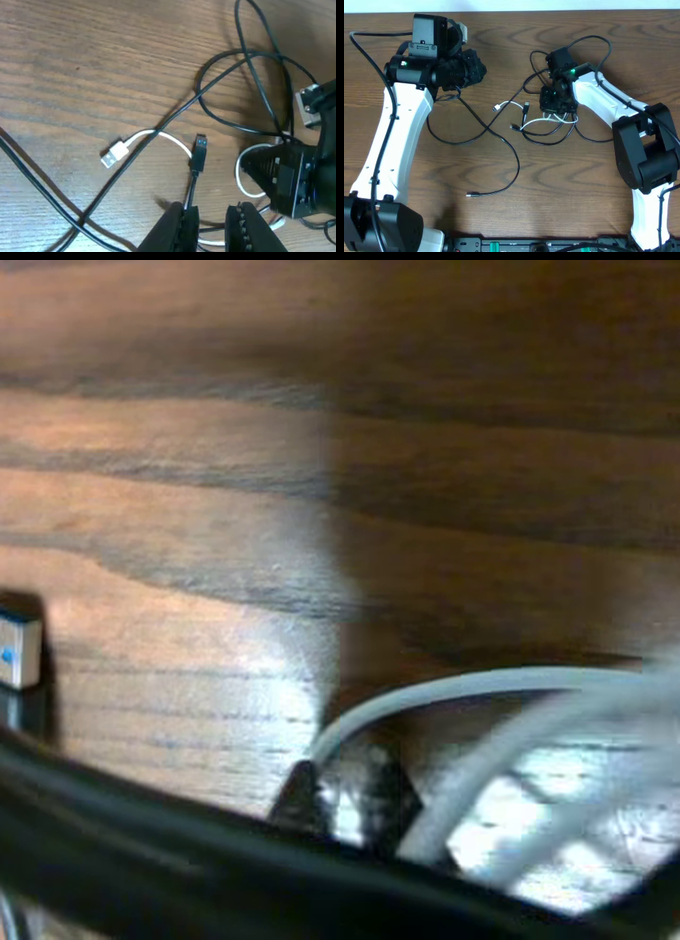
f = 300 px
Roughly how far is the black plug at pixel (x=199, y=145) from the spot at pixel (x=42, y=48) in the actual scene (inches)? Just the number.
7.2
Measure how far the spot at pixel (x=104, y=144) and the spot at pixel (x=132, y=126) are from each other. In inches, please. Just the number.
1.3
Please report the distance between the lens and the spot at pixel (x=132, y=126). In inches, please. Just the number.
12.5
